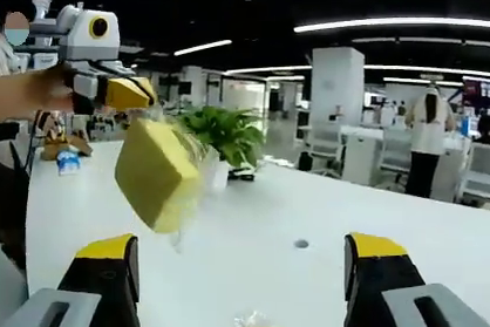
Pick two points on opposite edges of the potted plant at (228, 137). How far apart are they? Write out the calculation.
Physical size ≈ 22.8 cm
Edges: (213, 107), (243, 165)
Size in pixels = √((243 − 213)² + (165 − 107)²) = 65 px
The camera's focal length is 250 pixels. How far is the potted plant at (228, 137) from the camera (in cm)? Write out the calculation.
Depth = focal length × physical size / size in pixels = 250 × 22.8 / 65 = 87.7 cm
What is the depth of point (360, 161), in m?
2.884
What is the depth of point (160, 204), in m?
0.187
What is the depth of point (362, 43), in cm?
509.8
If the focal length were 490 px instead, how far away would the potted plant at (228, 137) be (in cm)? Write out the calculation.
Depth = focal length × physical size / size in pixels = 490 × 22.8 / 65 = 171.9 cm
